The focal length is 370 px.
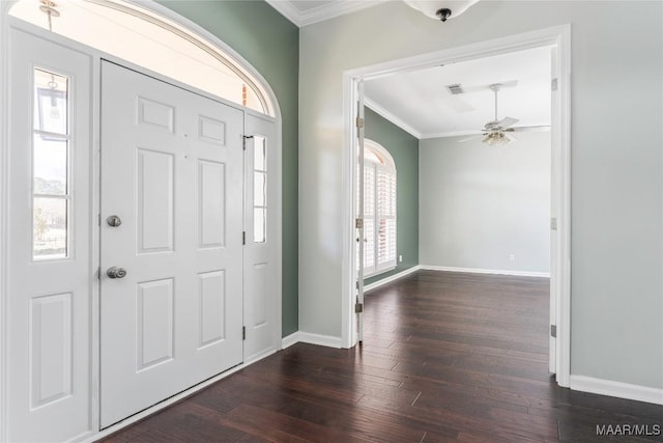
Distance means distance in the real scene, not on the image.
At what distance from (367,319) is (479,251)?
450 centimetres

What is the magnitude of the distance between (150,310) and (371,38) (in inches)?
110

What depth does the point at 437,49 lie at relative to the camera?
9.78 ft

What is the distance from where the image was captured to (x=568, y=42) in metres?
2.57

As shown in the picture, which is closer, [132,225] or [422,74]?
[132,225]

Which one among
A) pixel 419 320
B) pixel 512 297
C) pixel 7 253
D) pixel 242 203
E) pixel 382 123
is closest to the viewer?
pixel 7 253

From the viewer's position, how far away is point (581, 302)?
2562mm

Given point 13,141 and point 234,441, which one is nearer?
point 13,141

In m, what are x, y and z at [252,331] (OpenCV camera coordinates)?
(-0.66, 0.92, 3.09)

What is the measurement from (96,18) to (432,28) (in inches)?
93.7

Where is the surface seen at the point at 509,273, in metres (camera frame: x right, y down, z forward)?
(3.66, 1.07, 7.59)

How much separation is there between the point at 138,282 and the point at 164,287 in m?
0.19

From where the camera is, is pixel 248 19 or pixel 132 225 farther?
pixel 248 19

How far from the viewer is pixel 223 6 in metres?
2.74

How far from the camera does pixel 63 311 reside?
1.87 meters

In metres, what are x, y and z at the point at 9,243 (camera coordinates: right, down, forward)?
(-1.44, 0.10, 1.66)

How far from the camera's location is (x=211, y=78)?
2.88 metres

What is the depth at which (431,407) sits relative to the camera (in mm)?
2338

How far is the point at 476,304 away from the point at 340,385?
3078mm

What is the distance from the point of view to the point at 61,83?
186 centimetres

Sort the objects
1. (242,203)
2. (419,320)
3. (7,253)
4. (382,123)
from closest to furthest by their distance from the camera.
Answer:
(7,253), (242,203), (419,320), (382,123)

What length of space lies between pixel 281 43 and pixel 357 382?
2.96m

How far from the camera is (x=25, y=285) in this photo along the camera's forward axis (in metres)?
1.72
